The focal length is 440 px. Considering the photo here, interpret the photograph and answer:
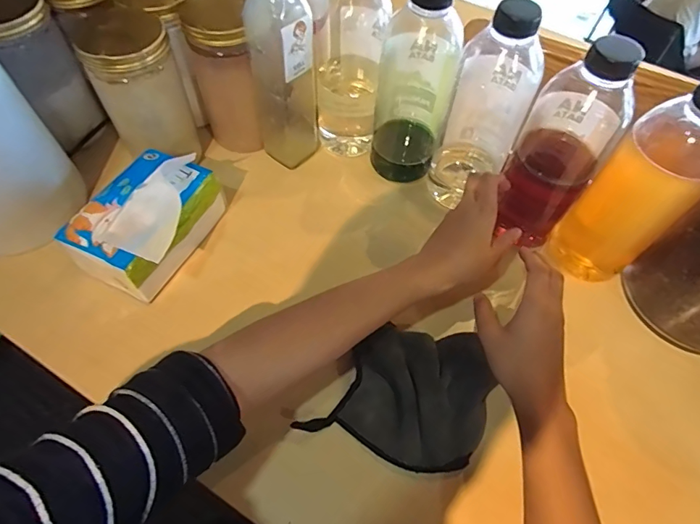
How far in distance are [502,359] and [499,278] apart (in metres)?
0.151

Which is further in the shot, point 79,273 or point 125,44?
point 79,273

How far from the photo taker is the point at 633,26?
224.0 centimetres

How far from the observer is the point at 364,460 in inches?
15.81

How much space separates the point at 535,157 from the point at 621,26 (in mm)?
2353

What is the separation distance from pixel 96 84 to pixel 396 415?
0.453 meters

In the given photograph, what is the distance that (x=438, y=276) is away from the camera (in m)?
0.402

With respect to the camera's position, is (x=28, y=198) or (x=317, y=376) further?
(x=28, y=198)

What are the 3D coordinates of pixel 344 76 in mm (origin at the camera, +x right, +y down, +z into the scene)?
(-7, -235, 558)

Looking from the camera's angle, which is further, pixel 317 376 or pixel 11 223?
pixel 11 223

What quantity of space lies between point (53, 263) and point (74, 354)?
0.101 meters

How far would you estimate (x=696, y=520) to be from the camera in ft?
1.265

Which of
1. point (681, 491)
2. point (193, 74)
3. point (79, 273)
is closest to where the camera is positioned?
point (681, 491)

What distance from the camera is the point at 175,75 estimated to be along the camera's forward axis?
0.477 m

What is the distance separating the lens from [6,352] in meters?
1.353

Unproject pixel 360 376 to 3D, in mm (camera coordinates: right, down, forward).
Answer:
(10, 110, 421)

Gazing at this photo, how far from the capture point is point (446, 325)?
470mm

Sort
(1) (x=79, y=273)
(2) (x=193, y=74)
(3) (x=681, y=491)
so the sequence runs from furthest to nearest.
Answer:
(2) (x=193, y=74) → (1) (x=79, y=273) → (3) (x=681, y=491)

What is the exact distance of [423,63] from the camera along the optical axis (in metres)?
0.513

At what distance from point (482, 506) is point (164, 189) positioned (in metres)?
0.423

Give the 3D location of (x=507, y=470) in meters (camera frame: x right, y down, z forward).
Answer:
(0.144, 0.190, 0.403)

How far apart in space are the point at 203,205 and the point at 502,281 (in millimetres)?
345

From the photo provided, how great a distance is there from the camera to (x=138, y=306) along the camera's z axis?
469mm
